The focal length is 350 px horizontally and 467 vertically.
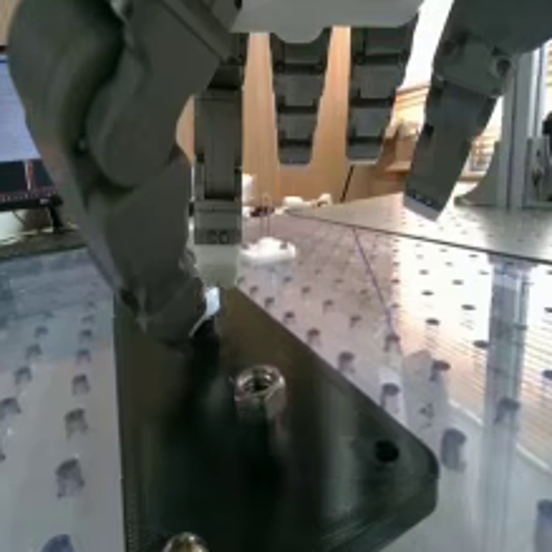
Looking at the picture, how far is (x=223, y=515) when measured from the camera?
72 millimetres

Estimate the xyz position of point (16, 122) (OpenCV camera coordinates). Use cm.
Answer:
(-68.1, -30.4, 90.3)

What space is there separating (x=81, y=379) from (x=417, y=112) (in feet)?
11.12

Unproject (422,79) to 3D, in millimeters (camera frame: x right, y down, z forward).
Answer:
(1266, -1284, 2961)

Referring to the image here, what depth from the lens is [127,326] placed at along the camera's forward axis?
0.547 feet

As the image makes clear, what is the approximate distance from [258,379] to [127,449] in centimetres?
3.9

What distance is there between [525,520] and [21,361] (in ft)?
0.65

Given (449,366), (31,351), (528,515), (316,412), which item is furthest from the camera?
(31,351)

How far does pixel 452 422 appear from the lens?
0.10m

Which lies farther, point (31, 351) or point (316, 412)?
point (31, 351)

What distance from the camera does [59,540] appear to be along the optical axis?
7.9 cm

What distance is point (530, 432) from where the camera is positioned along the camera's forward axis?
9.3 centimetres

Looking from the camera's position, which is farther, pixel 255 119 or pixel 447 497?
pixel 255 119

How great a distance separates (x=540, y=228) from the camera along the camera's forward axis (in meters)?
0.30

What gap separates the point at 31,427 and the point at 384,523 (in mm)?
117

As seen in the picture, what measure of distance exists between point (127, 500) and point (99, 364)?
0.290 feet

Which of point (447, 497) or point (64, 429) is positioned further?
point (64, 429)

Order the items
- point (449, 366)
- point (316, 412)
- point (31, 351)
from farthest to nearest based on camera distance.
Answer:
1. point (31, 351)
2. point (449, 366)
3. point (316, 412)

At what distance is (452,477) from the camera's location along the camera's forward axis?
8.3 cm

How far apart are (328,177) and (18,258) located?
8.815 ft

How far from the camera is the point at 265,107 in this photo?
2689mm

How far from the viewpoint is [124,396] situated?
0.374 feet

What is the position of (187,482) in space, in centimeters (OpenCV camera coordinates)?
(-2.1, 3.6, 8.1)
